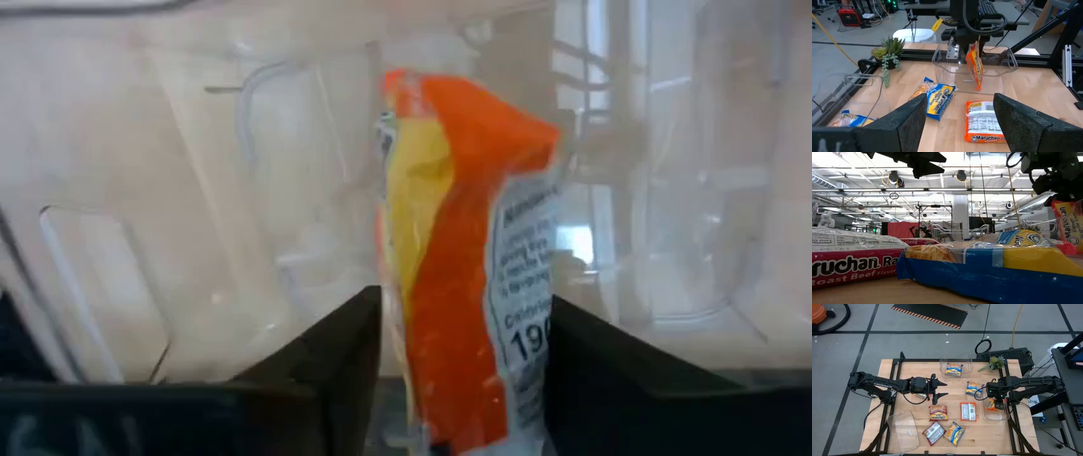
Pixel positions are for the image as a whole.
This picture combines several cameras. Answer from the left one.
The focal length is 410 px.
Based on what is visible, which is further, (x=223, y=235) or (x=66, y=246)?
(x=66, y=246)

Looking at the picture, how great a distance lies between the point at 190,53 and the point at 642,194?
0.695 feet

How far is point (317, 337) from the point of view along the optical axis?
0.074 meters

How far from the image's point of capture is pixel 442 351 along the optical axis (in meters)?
0.073

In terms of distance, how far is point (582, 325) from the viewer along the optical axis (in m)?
0.079

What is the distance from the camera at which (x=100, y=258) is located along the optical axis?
9.78 inches

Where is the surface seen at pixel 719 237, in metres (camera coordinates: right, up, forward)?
(0.130, -0.003, 0.170)

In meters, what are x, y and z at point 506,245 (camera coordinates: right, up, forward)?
(0.017, -0.003, 0.072)

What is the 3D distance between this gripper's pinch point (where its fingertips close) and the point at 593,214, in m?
0.101

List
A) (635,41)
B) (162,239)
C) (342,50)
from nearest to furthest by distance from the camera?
(635,41), (342,50), (162,239)

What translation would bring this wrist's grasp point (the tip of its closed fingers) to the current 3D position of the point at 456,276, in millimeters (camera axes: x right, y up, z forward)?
(-2, 10, -38)

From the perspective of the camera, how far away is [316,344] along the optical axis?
71mm

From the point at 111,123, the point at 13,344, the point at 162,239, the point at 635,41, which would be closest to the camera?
the point at 635,41

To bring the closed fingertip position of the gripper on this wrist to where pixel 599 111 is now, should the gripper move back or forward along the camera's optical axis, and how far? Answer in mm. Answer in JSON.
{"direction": "forward", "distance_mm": 53}

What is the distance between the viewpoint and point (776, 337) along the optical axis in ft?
0.590

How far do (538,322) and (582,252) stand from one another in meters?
0.119

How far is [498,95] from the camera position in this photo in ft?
0.547

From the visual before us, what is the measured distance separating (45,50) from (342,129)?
0.524 ft

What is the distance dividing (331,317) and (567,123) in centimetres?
13.0

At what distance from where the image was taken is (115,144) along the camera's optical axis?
0.216 metres

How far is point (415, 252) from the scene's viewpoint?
70 millimetres

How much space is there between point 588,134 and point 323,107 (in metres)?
0.114

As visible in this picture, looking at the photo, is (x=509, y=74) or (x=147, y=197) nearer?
(x=509, y=74)

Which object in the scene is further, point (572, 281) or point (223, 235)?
point (223, 235)

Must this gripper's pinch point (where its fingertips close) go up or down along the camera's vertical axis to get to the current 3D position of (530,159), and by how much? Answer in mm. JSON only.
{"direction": "up", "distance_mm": 31}

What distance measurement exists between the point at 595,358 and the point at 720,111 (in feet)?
0.456

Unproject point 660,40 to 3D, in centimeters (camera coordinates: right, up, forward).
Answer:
(9.3, 7.0, 14.9)
